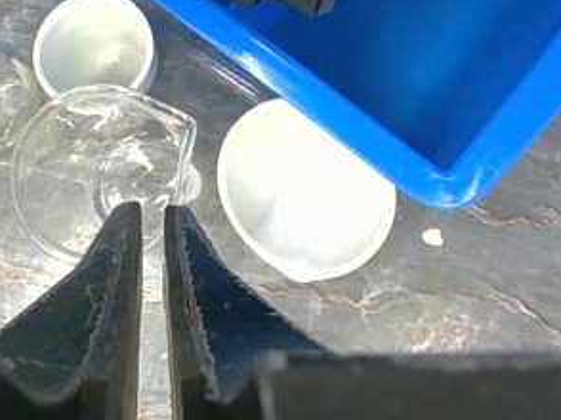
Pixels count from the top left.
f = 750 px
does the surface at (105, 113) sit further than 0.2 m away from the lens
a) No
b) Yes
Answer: b
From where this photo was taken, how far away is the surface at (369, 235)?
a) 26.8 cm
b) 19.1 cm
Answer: a
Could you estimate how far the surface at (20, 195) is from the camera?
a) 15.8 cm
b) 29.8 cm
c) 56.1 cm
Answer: b
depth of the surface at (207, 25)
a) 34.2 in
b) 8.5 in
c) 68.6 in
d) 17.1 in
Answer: b
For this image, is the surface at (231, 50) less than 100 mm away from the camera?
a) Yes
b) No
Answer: b
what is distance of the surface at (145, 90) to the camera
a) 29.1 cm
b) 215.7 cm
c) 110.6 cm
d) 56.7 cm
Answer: a
